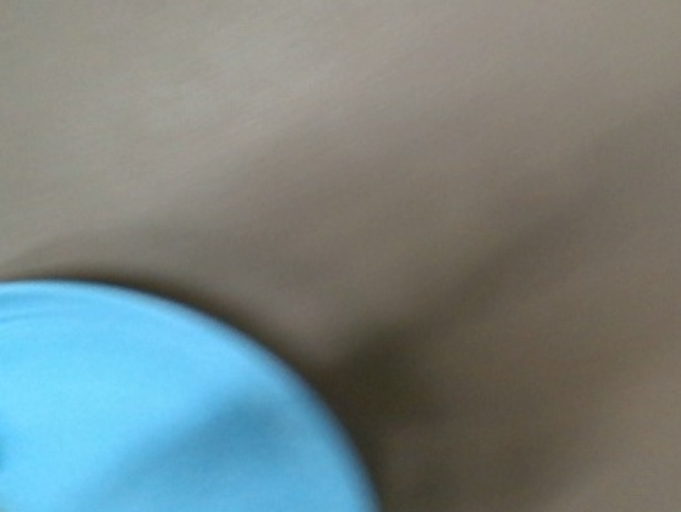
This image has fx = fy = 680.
Please tell me the depth of point <254, 149> as seen from the camera. Use mm. A rough figure will do.
226
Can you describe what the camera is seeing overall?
A bright blue object with a smooth, curved edge fills the lower left corner. The rest is a plain grey-brown surface with soft, dark shadows, and the whole picture is blurry.
what is distance of point <245, 72> to the camera
Use mm. A rough figure will do.
222
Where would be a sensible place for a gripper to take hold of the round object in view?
By its curved rim
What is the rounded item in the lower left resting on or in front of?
A plain, blurry grey-brown surface
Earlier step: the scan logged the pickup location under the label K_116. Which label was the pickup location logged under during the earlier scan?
K_116
Quick one: depth of the blue plate near <126, 427>? Use mm. A rough figure will do.
233
